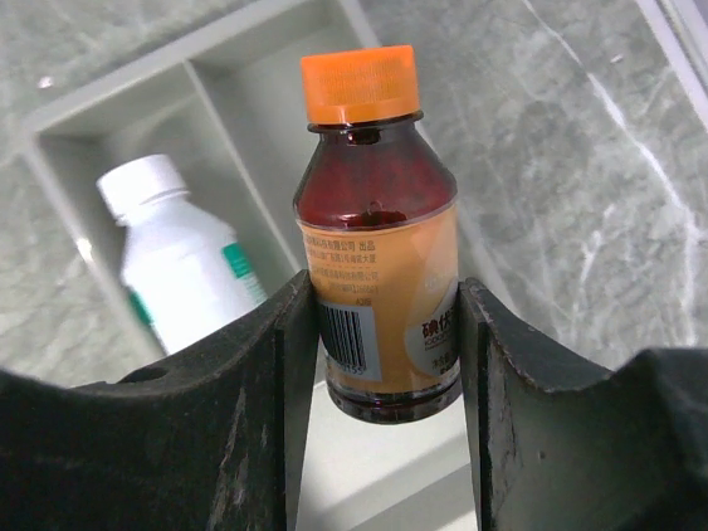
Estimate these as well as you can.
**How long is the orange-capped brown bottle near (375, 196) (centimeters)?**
9.7

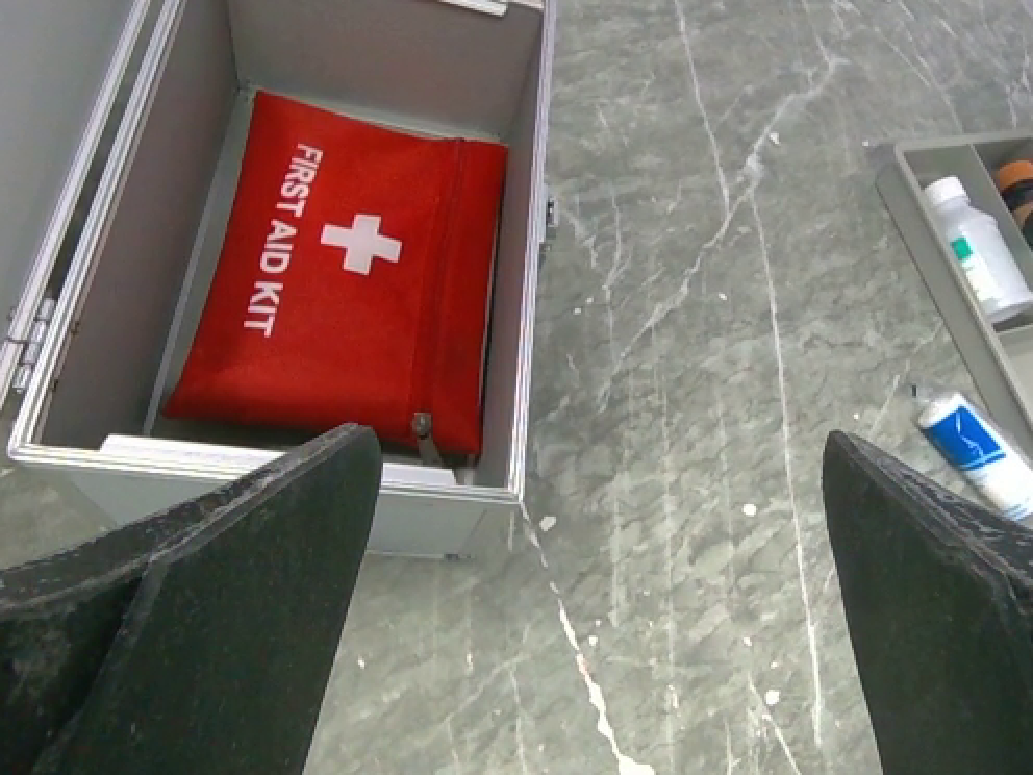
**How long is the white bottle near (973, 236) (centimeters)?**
10.3

